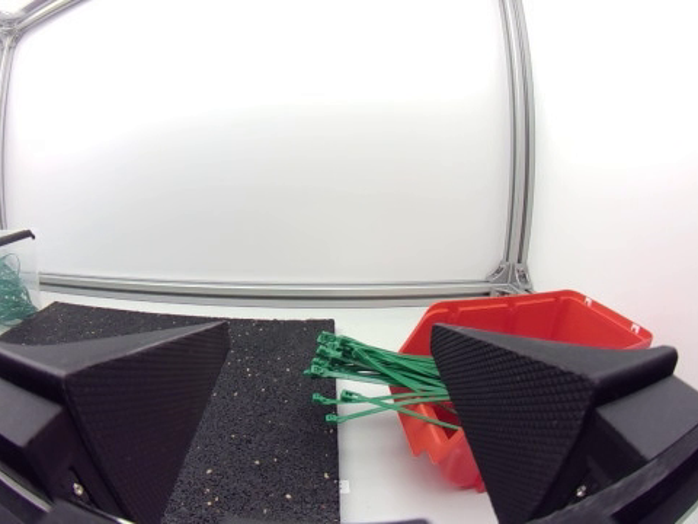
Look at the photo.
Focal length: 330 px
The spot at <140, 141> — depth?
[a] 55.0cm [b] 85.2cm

[a]

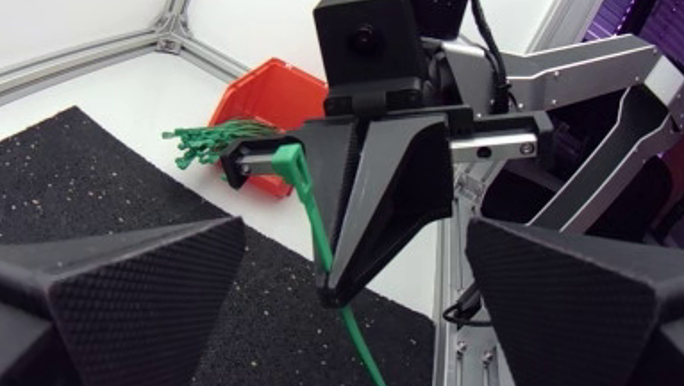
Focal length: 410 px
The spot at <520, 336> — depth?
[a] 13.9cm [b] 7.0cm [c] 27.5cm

[b]

